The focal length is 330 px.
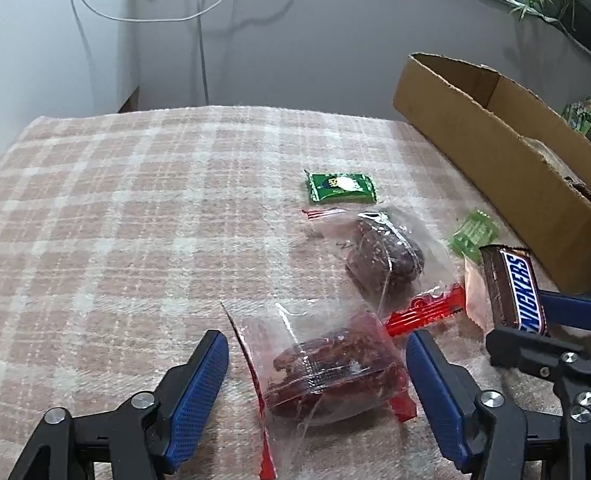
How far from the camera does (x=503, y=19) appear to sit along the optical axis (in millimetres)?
484

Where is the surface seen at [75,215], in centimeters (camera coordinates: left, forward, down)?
(13.5, 16.6, -1.6)

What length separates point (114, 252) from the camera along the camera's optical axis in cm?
15.3

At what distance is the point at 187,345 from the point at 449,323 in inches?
4.89

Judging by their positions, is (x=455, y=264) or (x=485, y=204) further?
(x=485, y=204)

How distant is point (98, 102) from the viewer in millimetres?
416

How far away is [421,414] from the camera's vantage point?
0.114 metres

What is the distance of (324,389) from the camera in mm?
87

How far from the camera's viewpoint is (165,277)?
148mm

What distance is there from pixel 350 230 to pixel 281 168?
66 millimetres

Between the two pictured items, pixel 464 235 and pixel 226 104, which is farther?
pixel 226 104

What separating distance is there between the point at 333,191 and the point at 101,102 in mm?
458

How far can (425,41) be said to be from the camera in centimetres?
54.9

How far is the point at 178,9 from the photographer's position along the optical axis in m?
0.472

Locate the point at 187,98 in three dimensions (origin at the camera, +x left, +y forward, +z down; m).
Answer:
(0.233, 0.621, -0.301)

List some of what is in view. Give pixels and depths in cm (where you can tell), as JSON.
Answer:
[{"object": "checked cloth", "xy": [111, 243], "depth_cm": 15.7}, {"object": "clear red-edged snack bag", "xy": [329, 370]}]

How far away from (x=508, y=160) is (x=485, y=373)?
14.5 cm

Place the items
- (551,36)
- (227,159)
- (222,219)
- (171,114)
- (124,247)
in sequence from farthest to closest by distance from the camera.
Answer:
(551,36) > (171,114) > (227,159) > (222,219) > (124,247)
